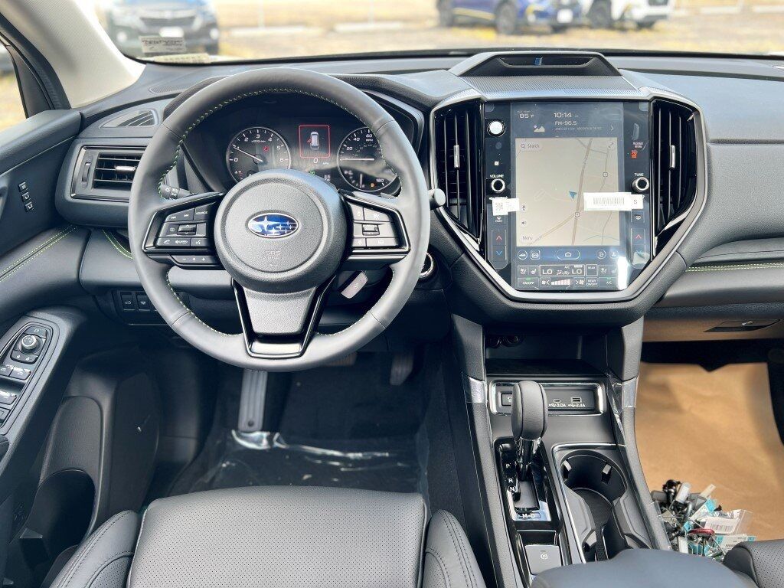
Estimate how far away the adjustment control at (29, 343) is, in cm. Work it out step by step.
Edge pixels: (17, 344), (42, 344)
Real span ≈ 3.2 cm
Apparent span = 42 - 17 = 25 px
Focal length ≈ 590 px
Depth = focal length × real span / apparent span = 590 × 3.2 / 25 = 75.5 cm
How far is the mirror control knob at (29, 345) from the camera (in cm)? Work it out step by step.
Edge pixels: (16, 344), (41, 344)
Real span ≈ 3.2 cm
Apparent span = 41 - 16 = 25 px
Depth = focal length × real span / apparent span = 590 × 3.2 / 25 = 75.5 cm
